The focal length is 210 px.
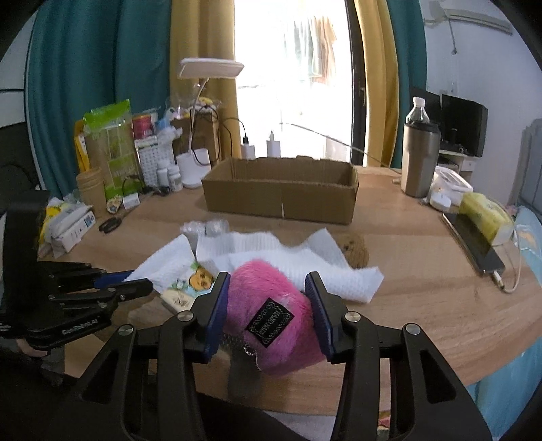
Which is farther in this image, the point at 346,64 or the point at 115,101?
the point at 346,64

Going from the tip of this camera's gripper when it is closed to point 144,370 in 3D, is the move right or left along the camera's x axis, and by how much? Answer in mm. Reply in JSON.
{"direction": "left", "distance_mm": 49}

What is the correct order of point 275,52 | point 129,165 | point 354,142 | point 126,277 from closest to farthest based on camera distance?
point 126,277, point 129,165, point 354,142, point 275,52

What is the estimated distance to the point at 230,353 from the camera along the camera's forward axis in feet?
0.522

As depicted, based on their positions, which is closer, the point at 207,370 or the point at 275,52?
the point at 207,370

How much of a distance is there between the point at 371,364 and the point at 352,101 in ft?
4.569

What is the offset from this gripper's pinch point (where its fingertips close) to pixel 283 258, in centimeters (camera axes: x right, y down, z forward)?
(1.4, 0.1, 7.9)

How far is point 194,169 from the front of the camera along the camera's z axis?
1.674ft

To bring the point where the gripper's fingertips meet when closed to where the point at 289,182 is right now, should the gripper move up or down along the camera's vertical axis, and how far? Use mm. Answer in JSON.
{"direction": "up", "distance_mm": 93}

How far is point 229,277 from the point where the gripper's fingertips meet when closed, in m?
0.027

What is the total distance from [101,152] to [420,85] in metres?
1.906

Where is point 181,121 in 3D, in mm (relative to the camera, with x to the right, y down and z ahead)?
(-247, -284, 510)

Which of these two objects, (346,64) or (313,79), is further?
(313,79)

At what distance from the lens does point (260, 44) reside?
139.2 centimetres

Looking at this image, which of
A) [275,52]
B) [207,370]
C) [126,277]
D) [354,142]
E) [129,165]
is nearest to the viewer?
[207,370]

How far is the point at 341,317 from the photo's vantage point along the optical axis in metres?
0.078

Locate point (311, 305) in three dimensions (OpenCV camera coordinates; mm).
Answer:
(23, 43, 101)

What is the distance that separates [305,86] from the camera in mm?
1500

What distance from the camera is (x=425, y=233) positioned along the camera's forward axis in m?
0.273

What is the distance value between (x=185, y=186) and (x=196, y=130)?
18.1 cm

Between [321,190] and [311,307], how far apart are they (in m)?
0.215

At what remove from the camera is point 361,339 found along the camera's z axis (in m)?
0.062

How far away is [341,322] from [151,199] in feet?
1.650

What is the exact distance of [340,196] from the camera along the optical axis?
0.939ft

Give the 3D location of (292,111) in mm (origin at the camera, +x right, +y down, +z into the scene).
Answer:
(228, -1012, 1720)

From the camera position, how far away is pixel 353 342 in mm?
65

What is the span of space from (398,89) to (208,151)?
1.017 metres
